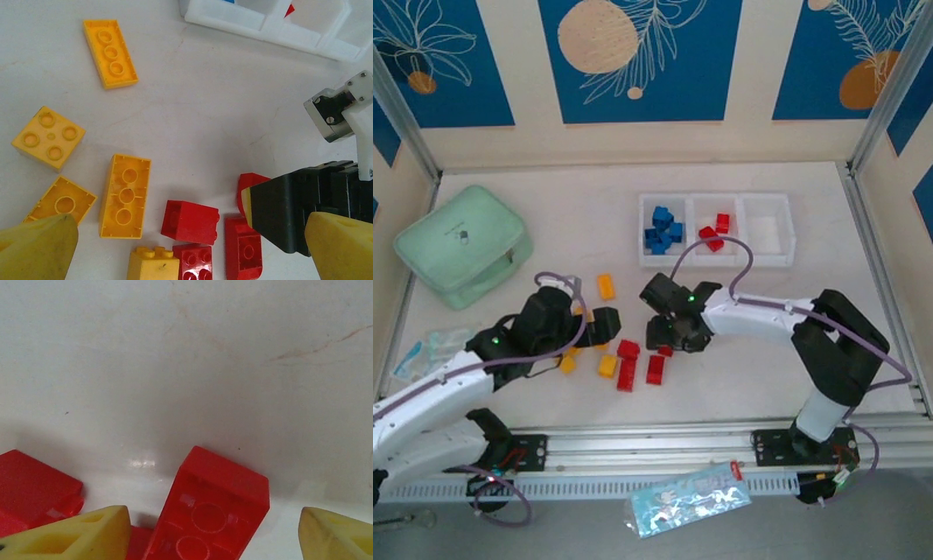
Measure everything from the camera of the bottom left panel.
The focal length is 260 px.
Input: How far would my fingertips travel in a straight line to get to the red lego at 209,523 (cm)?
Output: 0.4
